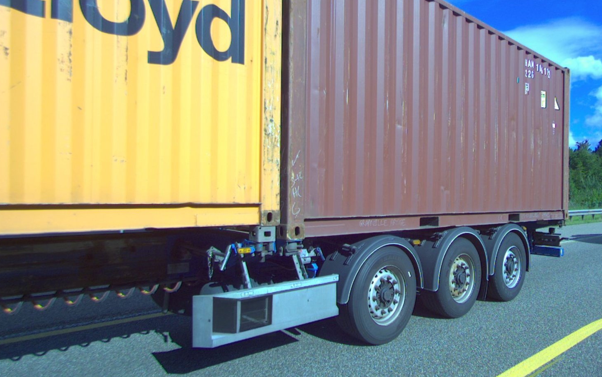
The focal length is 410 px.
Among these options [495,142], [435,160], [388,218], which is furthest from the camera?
[495,142]

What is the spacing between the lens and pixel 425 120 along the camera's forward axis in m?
4.42

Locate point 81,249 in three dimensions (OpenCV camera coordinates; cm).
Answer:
(-174, 47, 339)

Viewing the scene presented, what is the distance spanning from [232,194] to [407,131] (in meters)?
2.07

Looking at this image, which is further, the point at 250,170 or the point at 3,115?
the point at 250,170

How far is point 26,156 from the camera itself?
2325 mm

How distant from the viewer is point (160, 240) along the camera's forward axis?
374 cm

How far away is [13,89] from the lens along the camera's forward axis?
2296mm

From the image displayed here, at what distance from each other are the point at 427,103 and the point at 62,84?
136 inches

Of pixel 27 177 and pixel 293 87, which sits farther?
pixel 293 87

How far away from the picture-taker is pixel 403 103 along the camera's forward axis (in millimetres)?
4177

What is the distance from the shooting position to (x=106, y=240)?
3.45 meters

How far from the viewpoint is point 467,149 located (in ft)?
16.3

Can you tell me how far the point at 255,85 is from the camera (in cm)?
316

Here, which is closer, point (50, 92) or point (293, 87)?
point (50, 92)

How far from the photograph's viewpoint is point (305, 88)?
11.2ft

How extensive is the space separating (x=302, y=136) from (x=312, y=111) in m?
0.27

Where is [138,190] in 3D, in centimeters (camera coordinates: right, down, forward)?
(-102, 1, 266)

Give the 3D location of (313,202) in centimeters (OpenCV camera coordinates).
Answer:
(11, 12, 354)

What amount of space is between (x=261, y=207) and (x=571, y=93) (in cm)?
644

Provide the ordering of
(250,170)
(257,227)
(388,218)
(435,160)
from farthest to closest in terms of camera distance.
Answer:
(435,160)
(388,218)
(257,227)
(250,170)

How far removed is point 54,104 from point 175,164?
2.43ft

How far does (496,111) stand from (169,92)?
4350 millimetres
